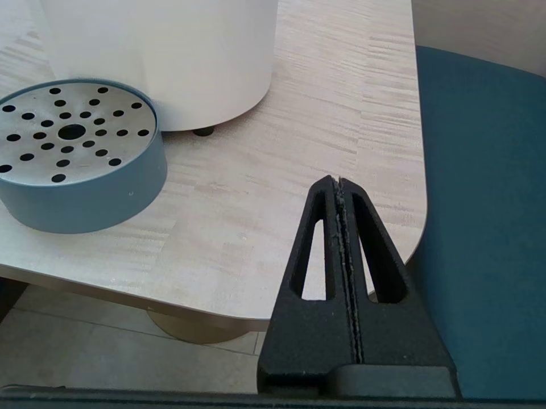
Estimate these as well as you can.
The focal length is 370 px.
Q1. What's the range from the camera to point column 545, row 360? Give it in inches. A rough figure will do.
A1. 21 in

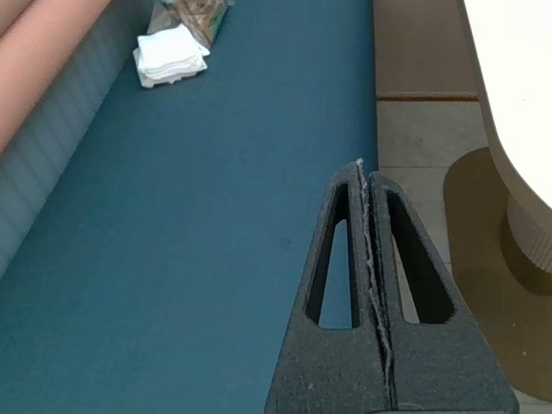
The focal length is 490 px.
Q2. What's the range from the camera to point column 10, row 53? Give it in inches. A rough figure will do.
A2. 28 in

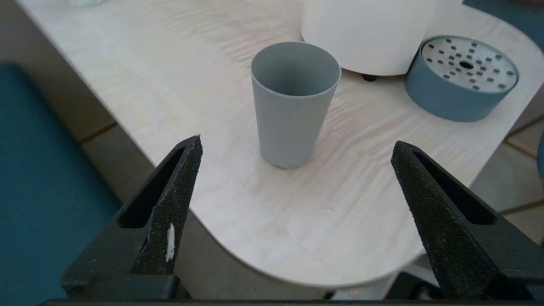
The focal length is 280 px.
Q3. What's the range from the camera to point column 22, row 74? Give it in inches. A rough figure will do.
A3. 38 in

